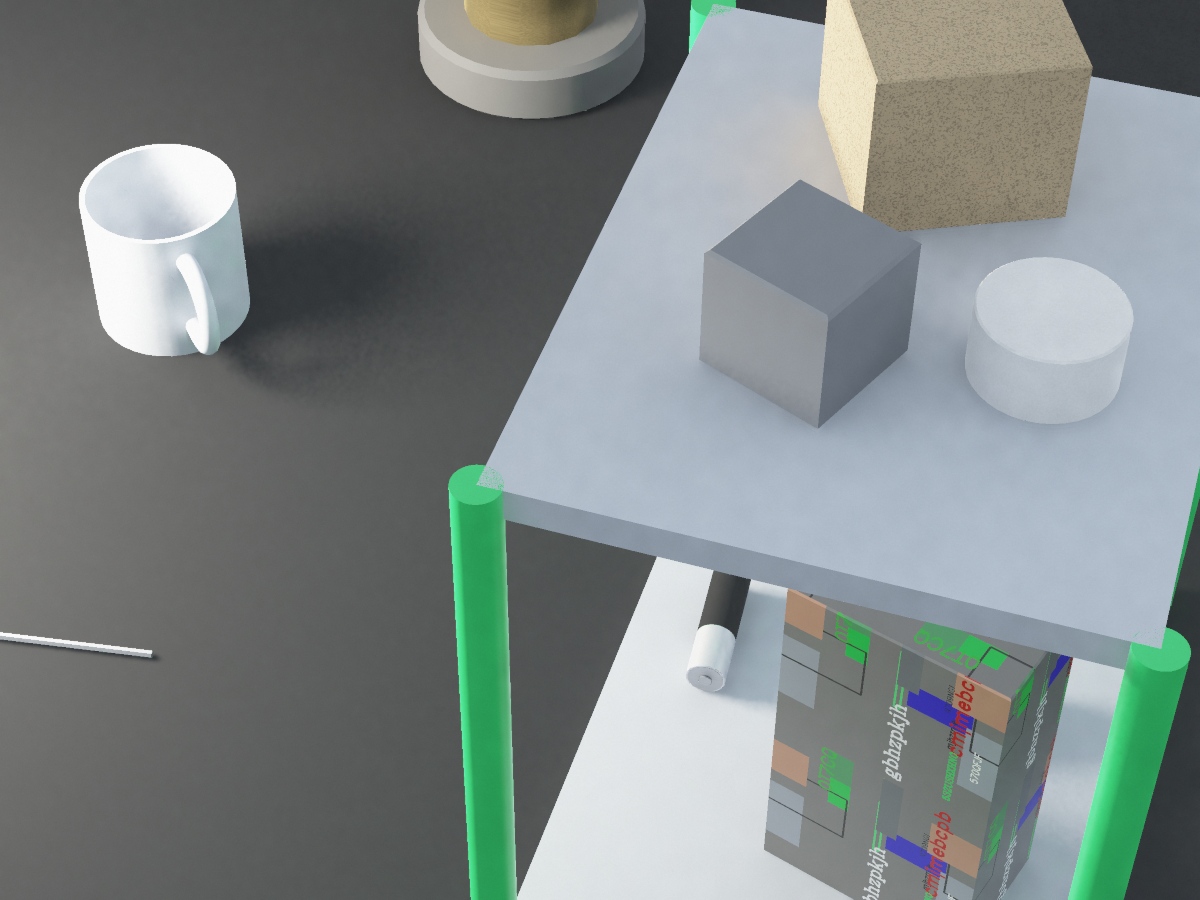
Which is at a greater distance from the camera, the block at pixel column 808, row 302 or the box at pixel column 908, row 753?
box
What does the cylinder measure across, in mm?
53
